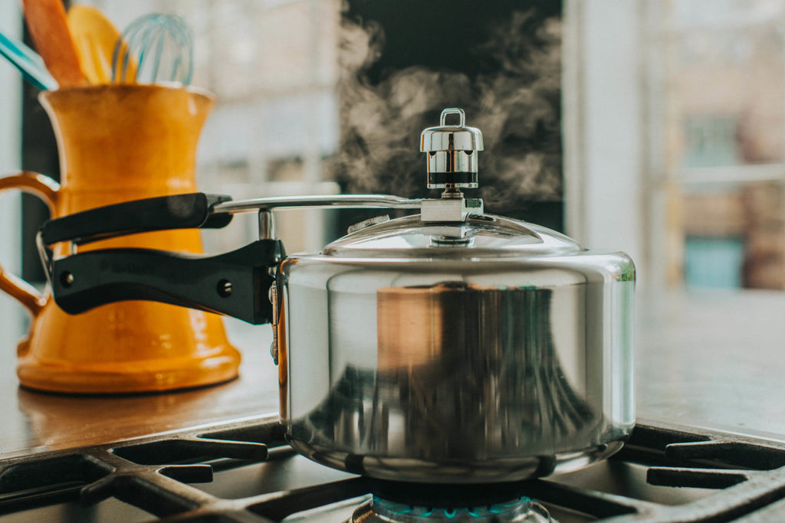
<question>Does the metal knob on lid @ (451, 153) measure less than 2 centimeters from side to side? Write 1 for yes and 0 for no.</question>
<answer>0</answer>
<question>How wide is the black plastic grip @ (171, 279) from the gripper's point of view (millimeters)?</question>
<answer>34 millimeters</answer>
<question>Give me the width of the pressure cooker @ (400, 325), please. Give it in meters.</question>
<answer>0.195 meters</answer>
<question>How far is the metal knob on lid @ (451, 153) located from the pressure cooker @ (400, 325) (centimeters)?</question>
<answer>12.6 centimeters</answer>
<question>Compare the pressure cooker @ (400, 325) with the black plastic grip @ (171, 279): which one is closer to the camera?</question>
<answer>The pressure cooker</answer>
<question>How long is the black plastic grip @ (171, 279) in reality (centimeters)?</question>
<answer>15.2 centimeters</answer>
